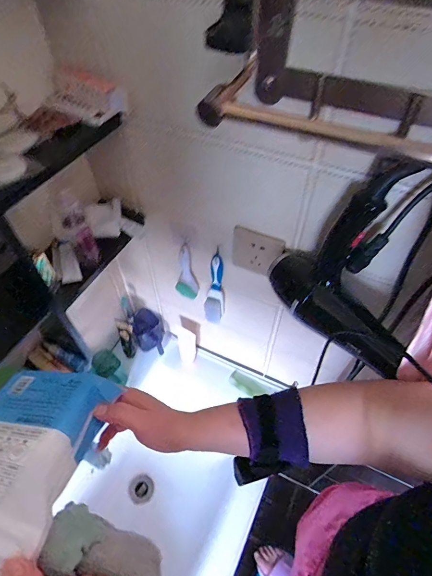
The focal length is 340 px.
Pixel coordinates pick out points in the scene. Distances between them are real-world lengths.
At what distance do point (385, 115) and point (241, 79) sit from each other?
153mm

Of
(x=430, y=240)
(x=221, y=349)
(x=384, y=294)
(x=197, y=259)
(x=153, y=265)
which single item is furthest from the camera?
(x=221, y=349)

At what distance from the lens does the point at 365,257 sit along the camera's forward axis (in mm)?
429

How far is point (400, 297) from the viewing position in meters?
0.510

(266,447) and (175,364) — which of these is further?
(175,364)

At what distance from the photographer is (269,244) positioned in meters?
0.540

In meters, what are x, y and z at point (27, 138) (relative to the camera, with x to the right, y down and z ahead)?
(-0.233, -0.185, 0.427)

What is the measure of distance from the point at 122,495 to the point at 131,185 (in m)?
0.736

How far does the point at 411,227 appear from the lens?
16.43 inches

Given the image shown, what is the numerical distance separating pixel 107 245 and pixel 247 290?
0.891ft

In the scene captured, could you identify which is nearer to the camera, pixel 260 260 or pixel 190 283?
pixel 260 260

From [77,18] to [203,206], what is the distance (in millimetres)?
285

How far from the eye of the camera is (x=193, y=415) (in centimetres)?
39.7

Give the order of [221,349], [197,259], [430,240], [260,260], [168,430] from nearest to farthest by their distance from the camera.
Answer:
[168,430]
[430,240]
[260,260]
[197,259]
[221,349]

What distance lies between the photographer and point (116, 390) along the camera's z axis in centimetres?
38.6

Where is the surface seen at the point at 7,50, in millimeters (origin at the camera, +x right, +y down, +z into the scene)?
(-282, -322, 468)

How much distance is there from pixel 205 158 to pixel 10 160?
245mm

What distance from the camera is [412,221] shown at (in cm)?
40.9

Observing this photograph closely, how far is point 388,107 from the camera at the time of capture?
1.075 feet

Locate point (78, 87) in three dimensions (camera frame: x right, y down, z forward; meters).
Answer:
(-0.189, -0.275, 0.474)

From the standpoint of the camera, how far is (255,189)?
493mm

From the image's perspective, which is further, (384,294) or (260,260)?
(260,260)

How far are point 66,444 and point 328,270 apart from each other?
14.49 inches
